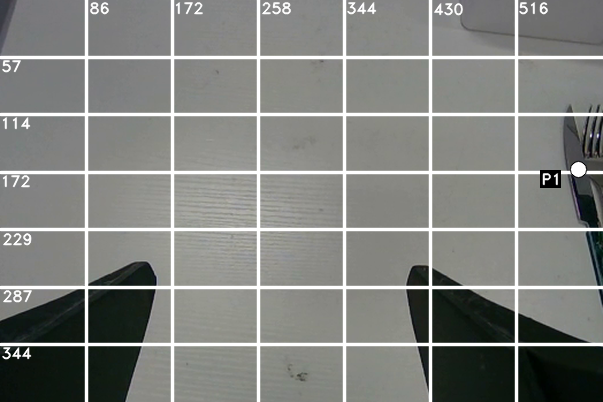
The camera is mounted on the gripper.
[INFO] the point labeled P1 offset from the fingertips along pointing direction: 20.1 cm
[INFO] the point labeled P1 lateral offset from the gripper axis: Right by 25.0 cm
